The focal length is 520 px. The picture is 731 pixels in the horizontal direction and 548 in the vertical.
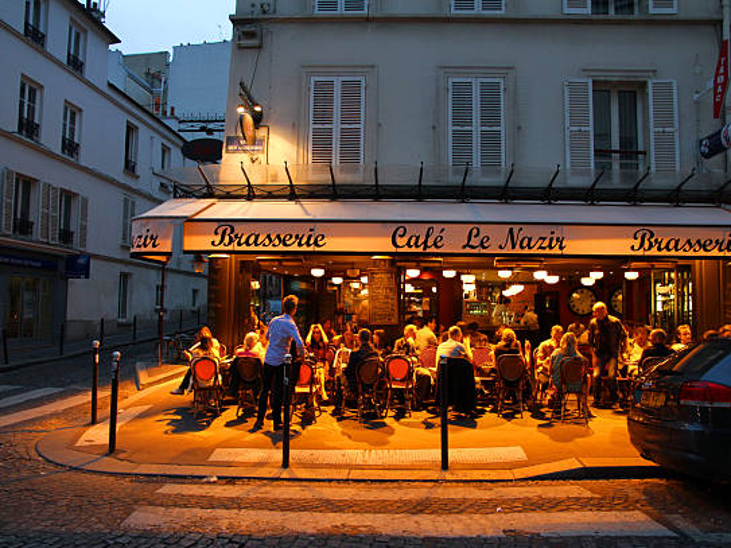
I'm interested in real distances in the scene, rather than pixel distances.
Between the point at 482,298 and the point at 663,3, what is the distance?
7.38 meters

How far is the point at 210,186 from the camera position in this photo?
9.83 metres

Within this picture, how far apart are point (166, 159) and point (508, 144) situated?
23.2 m

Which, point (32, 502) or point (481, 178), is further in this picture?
point (481, 178)

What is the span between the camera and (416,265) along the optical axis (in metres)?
10.8

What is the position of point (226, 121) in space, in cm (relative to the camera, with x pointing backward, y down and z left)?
(-1037, -302, 275)

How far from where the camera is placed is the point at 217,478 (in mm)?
5312

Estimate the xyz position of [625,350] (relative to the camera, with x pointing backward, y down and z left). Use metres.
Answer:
(-9.16, 1.36, -4.59)

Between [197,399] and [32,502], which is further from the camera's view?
[197,399]

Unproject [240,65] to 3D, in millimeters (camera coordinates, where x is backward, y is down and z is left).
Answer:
(-10405, -4161, 2495)

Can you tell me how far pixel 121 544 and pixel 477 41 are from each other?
10.2 m

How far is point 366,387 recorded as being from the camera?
25.8ft

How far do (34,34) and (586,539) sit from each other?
2191cm

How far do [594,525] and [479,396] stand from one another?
501 centimetres

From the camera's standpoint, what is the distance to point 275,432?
275 inches

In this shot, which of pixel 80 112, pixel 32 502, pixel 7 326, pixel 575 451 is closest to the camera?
pixel 32 502

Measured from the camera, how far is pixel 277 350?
7.04 m

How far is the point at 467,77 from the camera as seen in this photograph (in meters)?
10.3

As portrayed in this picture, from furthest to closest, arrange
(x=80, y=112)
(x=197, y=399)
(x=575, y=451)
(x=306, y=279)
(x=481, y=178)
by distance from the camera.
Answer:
(x=80, y=112) > (x=306, y=279) > (x=481, y=178) > (x=197, y=399) > (x=575, y=451)

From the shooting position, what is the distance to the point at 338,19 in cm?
1038

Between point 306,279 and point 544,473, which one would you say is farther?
point 306,279

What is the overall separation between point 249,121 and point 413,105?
10.4 feet

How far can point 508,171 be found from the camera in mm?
9907
